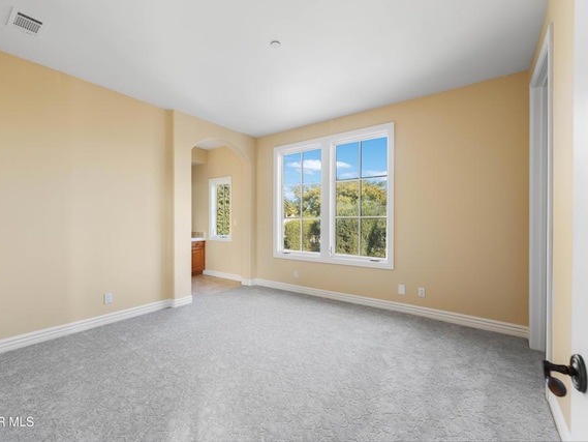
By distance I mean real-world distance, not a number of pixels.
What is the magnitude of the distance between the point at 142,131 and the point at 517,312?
4828mm

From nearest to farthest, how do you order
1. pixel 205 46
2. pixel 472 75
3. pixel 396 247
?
pixel 205 46, pixel 472 75, pixel 396 247

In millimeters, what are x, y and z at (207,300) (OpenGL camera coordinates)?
(-1305, -1194, -4229)

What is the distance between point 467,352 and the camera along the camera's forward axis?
2.58 metres

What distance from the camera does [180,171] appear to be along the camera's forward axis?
4.01 metres

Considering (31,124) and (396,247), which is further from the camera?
(396,247)

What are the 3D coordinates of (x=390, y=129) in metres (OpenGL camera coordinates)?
(1.27, 1.21, -3.77)

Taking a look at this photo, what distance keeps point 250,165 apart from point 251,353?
11.3 feet

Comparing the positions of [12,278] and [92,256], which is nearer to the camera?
[12,278]

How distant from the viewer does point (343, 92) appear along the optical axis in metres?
3.43

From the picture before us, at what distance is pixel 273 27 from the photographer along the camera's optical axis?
2.28 meters

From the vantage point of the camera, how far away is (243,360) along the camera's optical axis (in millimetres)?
2436

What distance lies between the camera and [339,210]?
4.32 m

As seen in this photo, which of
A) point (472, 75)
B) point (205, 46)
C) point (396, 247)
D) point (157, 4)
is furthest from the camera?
point (396, 247)

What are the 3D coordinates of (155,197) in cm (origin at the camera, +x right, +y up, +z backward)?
(-189, 32, -383)

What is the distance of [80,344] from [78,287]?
0.64 m

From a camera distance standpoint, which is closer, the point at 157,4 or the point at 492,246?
the point at 157,4

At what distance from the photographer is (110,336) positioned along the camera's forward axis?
114 inches

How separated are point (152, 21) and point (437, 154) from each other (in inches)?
125

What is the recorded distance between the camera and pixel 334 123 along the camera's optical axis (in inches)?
170

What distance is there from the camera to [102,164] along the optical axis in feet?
10.8

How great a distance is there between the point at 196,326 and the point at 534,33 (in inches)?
165

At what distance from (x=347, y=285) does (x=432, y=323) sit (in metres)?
1.23
